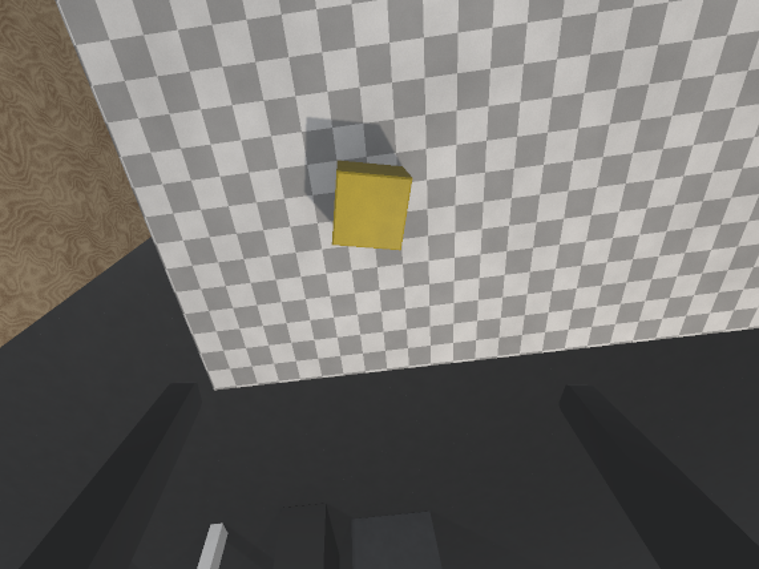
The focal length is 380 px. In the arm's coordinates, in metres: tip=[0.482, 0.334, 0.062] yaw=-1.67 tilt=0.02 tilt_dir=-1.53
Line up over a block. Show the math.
Block: pixel (370, 205)
Going straight down, the gripper lands at: (360, 231)
Error right in the picture ≈ 0.005 m
Error up in the picture ≈ 0.017 m
Picture right, in the arm's axes = (cos(yaw), sin(yaw)) = (cos(-1.67), sin(-1.67)) = (-0.099, -0.995)
Picture up, in the arm's axes = (-sin(yaw), cos(yaw)) = (0.995, -0.099)
Move = error right × picture right + error up × picture up = 0.005 × (-0.099, -0.995) + 0.017 × (0.995, -0.099) = (0.016, -0.007) m
New position = tip + move = (0.482, 0.334) + (0.016, -0.007) = (0.498, 0.327) m
Distance to move = √(0.016² + (-0.007)²) = 0.017 m
Lined up before moving (within 0.02 m)? 0.017 < 0.02, so yes
